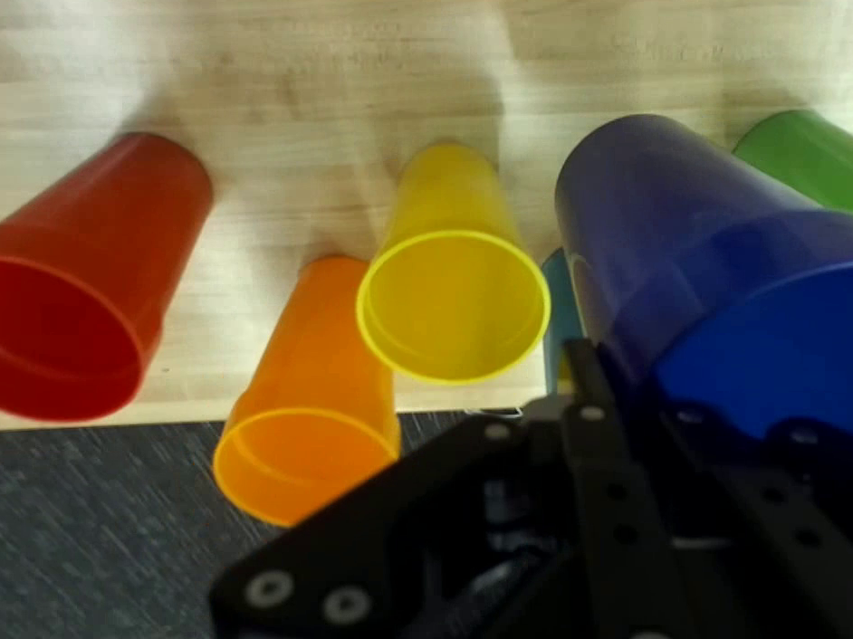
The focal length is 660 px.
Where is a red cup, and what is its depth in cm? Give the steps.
Pixel: (78, 277)
Edges: (25, 205), (142, 382)
Apparent size = √((142 - 25)² + (382 - 205)²) = 212 px
True size ≈ 9.2 cm
Distance = focal length · true size / apparent size = 660 · 9.2 / 212 = 28.6 cm
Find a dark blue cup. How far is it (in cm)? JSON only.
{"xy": [675, 200], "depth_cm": 17.3}
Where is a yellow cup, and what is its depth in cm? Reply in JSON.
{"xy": [448, 296], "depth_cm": 35.9}
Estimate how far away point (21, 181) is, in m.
0.383
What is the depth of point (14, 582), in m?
2.257
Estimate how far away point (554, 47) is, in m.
0.353
